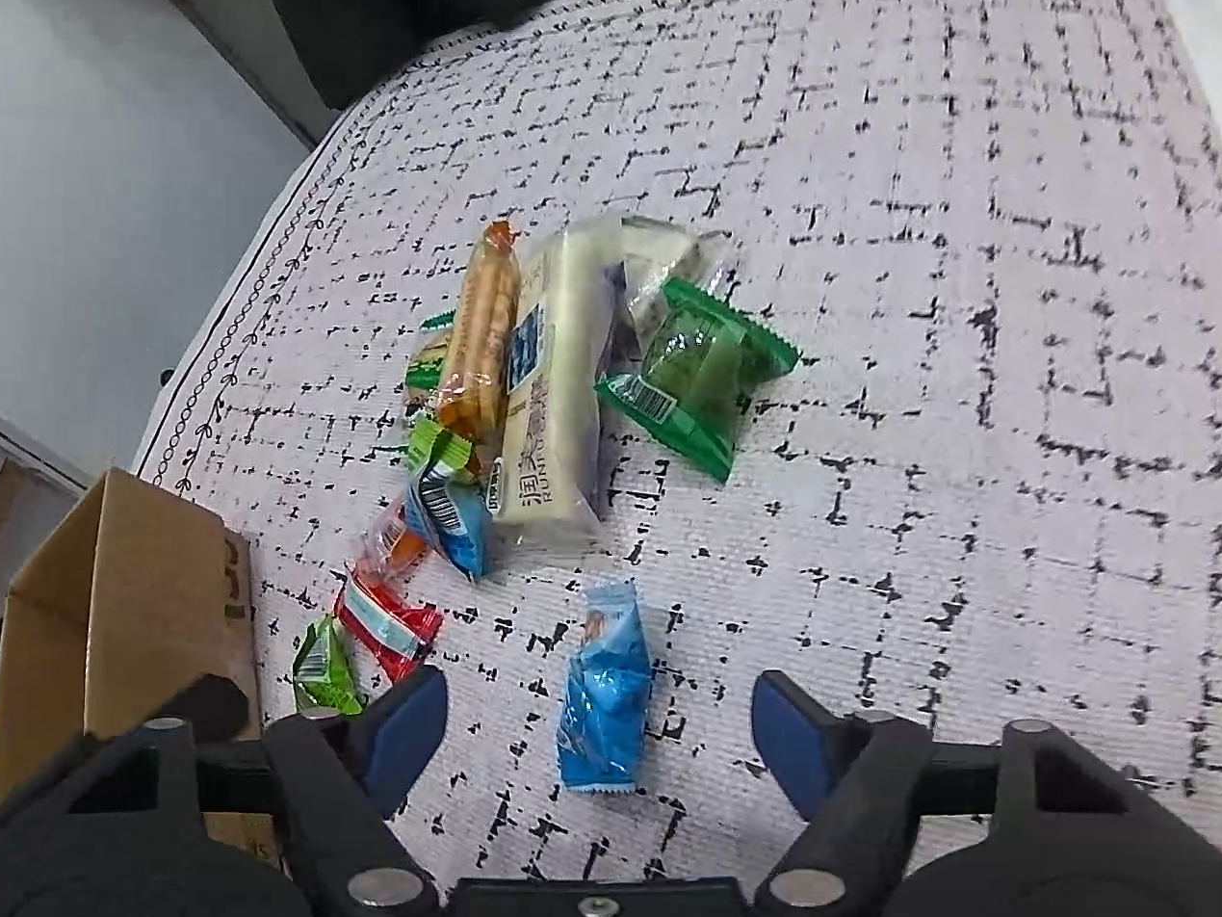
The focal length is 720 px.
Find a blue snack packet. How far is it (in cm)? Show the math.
Position in the image: (607, 674)
Edges: (591, 791), (624, 581)
Span in the image = sqrt((624 - 591)**2 + (791 - 581)**2) = 213 px
Physical span ~ 6.6 cm
Depth = focal length * physical span / span in the image = 720 * 6.6 / 213 = 22.3 cm
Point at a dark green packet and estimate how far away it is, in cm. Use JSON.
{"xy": [703, 361], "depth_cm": 23.1}
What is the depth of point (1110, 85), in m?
0.231
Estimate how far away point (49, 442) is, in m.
1.089
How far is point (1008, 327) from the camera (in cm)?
21.5
